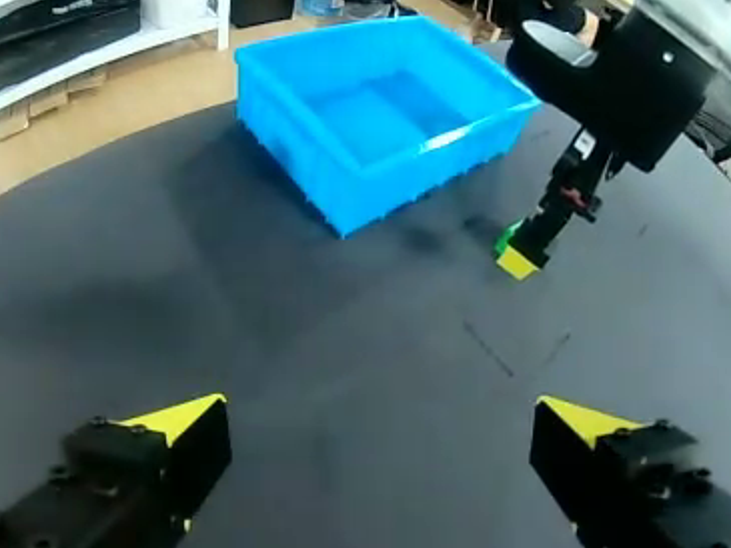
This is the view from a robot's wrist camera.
Operator: Which is the closer of the two, pixel (265,25) or pixel (39,67)? Reply in plain English.
Robot: Of pixel (265,25) and pixel (39,67), the shallower in depth is pixel (39,67).
Operator: Has pixel (263,93) got more than 20 centimetres of space between it and the camera? Answer yes or no.
Robot: Yes
Operator: Judging by depth only, is pixel (181,369) nearer to the viewer than pixel (101,131)? Answer yes or no.
Robot: Yes
Operator: From the viewpoint of this shot, is pixel (661,217) under 80 centimetres away? Answer yes or no.
Robot: Yes
